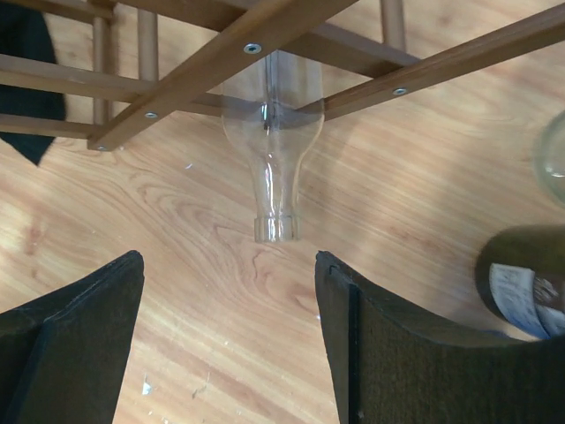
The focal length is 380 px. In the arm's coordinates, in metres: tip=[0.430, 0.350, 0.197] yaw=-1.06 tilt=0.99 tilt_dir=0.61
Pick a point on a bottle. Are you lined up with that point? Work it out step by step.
Bottle: at (547, 273)
Where the gripper would land if lowered straight down: (269, 257)
Offset right in the picture ≈ 0.152 m
Offset up in the picture ≈ -0.009 m
Picture right, in the arm's axes = (cos(yaw), sin(yaw)) = (cos(-1.06), sin(-1.06)) = (0.489, -0.872)
Picture up, in the arm's axes = (-sin(yaw), cos(yaw)) = (0.872, 0.489)
Move = offset right * picture right + offset up * picture up = 0.152 * (0.489, -0.872) + (-0.009) * (0.872, 0.489) = (0.066, -0.137) m
New position = tip + move = (0.430, 0.350) + (0.066, -0.137) = (0.496, 0.213) m
Length of the move = sqrt(0.066^2 + (-0.137)^2) = 0.152 m
Lined up (within 0.02 m)? 0.152 >= 0.02, so no
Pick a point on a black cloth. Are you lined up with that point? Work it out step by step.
Black cloth: at (14, 34)
Where the gripper would land if lowered straight down: (269, 257)
Offset right in the picture ≈ -0.233 m
Offset up in the picture ≈ 0.205 m
Picture right, in the arm's axes = (cos(yaw), sin(yaw)) = (cos(-1.06), sin(-1.06)) = (0.489, -0.872)
Picture up, in the arm's axes = (-sin(yaw), cos(yaw)) = (0.872, 0.489)
Move = offset right * picture right + offset up * picture up = -0.233 * (0.489, -0.872) + 0.205 * (0.872, 0.489) = (0.065, 0.303) m
New position = tip + move = (0.430, 0.350) + (0.065, 0.303) = (0.495, 0.653) m
Length of the move = sqrt(0.065^2 + 0.303^2) = 0.310 m
Lined up (within 0.02 m)? 0.310 >= 0.02, so no
